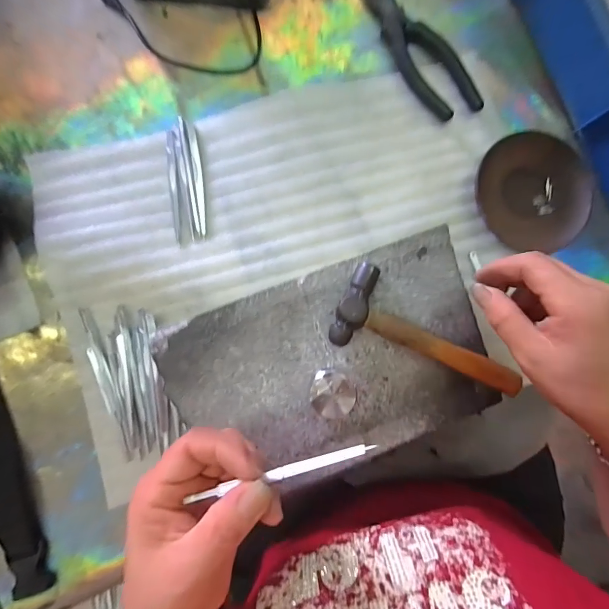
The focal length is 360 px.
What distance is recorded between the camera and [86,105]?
1.106 ft

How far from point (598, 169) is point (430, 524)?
1.167 ft

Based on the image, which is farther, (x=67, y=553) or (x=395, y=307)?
(x=67, y=553)

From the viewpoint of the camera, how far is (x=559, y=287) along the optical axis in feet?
0.67

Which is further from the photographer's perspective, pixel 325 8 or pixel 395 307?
pixel 325 8

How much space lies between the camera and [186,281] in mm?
331

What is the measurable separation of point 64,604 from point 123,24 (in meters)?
0.52

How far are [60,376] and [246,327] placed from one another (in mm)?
186

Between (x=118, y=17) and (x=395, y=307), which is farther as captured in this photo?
(x=118, y=17)

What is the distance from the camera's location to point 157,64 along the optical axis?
0.34 m

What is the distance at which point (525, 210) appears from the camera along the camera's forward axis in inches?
13.41

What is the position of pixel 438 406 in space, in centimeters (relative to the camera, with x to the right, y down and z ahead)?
(10.7, 8.1, 28.5)

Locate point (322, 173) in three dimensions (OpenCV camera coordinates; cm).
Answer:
(1.8, -12.6, 34.2)

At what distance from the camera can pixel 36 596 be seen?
331 mm

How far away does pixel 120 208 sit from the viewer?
331mm

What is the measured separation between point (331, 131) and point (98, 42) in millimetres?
230

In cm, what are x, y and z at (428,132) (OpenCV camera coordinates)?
(12.2, -16.8, 34.1)

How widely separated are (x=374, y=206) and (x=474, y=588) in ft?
0.95

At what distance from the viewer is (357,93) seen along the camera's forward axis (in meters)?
0.34

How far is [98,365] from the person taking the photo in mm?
330

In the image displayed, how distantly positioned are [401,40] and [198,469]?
0.40 m
